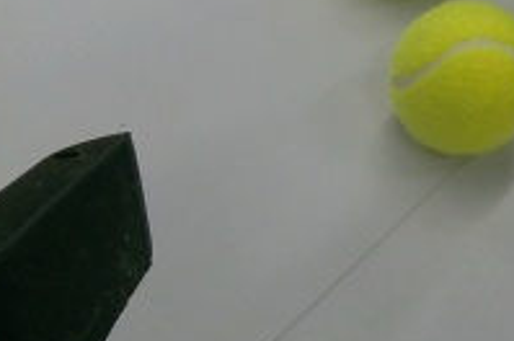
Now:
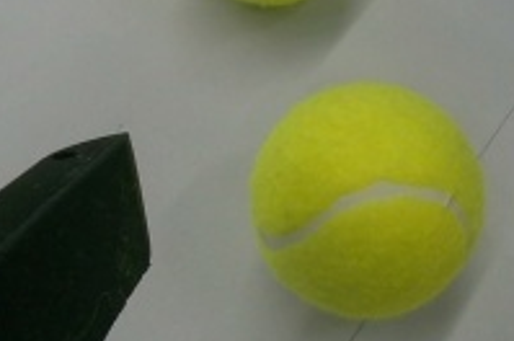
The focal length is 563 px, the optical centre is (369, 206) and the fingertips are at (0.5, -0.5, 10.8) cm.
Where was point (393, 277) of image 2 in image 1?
[482, 99]
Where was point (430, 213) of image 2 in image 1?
[508, 61]
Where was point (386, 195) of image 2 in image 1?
[481, 44]
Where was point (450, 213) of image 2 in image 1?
out of view
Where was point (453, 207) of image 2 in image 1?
out of view
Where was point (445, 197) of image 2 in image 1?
out of view
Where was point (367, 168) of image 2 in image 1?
[473, 28]
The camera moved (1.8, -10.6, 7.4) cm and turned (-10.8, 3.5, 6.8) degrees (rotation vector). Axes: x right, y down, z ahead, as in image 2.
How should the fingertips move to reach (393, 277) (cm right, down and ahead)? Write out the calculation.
In image 1: (482, 99)
Lens distortion: small
Corrected for the turn = (482, 99) rotated by (10.8, -3.5, -6.8) degrees = (432, -26)
Disparity in y = -26 − 277 = -303 px
Pixels from centre = -26 − 206 = -232 px
Depth = (focal length × move down − pixels from centre × move ahead) ÷ disparity = (563 × (-10.6) − (-232) × 7.4) ÷ (-303) = (-5967.8 − (-1716.8)) ÷ (-303) = -4251 ÷ (-303) = 14.0 cm
Right of the camera = (x − centre x) × depth ÷ focal length = (393 − 369) × 14.0 ÷ 563 = 0.6 cm
Down from the camera = (y − centre y) × depth ÷ focal length = (277 − 206) × 14.0 ÷ 563 = 1.8 cm
Offset = (right, down, depth) − fingertips = (0.6, 1.8, 14.0) − (0.5, -0.5, 10.8) = (0.1, 2.3, 3.2) cm
If I closed now, would that point be between the fingertips? no
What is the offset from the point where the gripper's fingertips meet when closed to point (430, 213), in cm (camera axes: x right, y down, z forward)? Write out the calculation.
In image 1: (508, 61)
Lens distortion: small
Corrected for the turn = (508, 61) rotated by (10.8, -3.5, -6.8) degrees = (455, -71)
Disparity in y = -71 − 213 = -284 px
Pixels from centre = -71 − 206 = -277 px
Depth = (focal length × move down − pixels from centre × move ahead) ÷ disparity = (563 × (-10.6) − (-277) × 7.4) ÷ (-284) = (-5967.8 − (-2049.8)) ÷ (-284) = -3918 ÷ (-284) = 13.8 cm
Right of the camera = (x − centre x) × depth ÷ focal length = (430 − 369) × 13.8 ÷ 563 = 1.5 cm
Down from the camera = (y − centre y) × depth ÷ focal length = (213 − 206) × 13.8 ÷ 563 = 0.2 cm
Offset = (right, down, depth) − fingertips = (1.5, 0.2, 13.8) − (0.5, -0.5, 10.8) = (1.0, 0.7, 3.0) cm
If I closed now, would that point be between the fingertips? no
